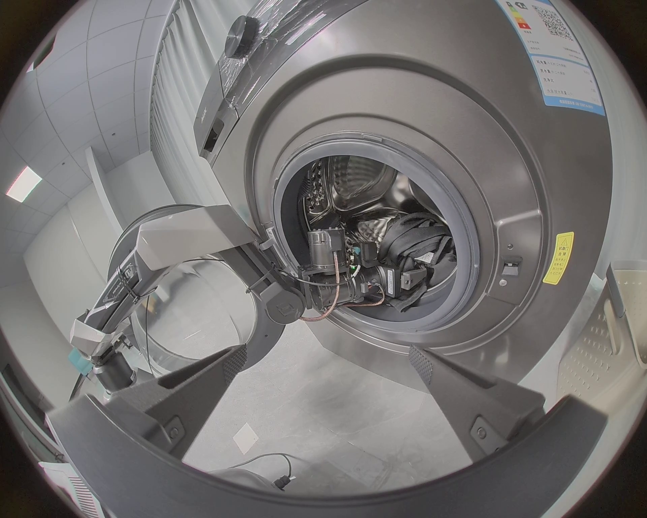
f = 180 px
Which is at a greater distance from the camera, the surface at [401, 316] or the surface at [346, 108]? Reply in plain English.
I think the surface at [401, 316].
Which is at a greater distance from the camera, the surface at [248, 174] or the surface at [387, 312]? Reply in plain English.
I think the surface at [387, 312].
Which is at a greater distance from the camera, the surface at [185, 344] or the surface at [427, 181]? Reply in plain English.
I think the surface at [185, 344].
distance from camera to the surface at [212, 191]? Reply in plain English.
The depth is 153 centimetres.
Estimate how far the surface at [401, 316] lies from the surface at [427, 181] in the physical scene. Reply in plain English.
My estimate is 24 centimetres.
